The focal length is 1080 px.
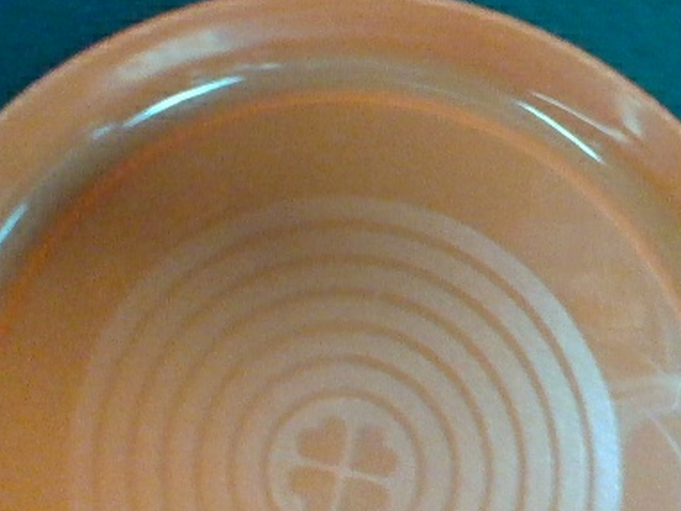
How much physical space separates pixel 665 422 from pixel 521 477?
31 mm

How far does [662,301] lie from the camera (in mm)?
215

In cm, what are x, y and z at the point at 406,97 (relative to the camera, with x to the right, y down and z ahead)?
(1.3, -3.2, 21.8)

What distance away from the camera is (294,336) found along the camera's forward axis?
22.1 centimetres

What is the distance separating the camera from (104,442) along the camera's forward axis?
0.222 meters

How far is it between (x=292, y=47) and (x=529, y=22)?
49 mm

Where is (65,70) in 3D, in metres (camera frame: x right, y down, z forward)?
(-0.052, -0.035, 0.210)

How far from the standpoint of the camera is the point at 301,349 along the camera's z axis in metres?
0.221

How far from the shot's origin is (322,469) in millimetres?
219

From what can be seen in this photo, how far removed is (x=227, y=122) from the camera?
222 millimetres

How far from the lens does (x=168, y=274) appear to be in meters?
0.223

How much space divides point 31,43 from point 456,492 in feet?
0.415

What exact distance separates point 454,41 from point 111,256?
8.1 centimetres

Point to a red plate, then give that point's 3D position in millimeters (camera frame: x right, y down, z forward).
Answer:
(344, 381), at (1, 26, 220)

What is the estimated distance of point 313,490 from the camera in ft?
0.717
